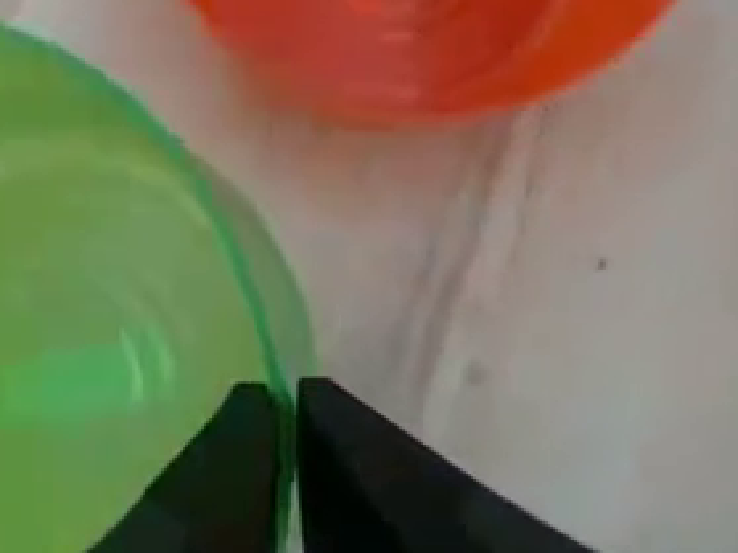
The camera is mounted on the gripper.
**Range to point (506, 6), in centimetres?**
21.3 cm

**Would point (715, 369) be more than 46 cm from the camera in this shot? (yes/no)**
No

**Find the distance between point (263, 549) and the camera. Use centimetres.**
6.3 cm

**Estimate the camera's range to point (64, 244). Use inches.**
5.4 in

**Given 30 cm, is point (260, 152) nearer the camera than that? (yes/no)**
Yes

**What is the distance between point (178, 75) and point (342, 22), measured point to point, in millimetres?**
42 mm

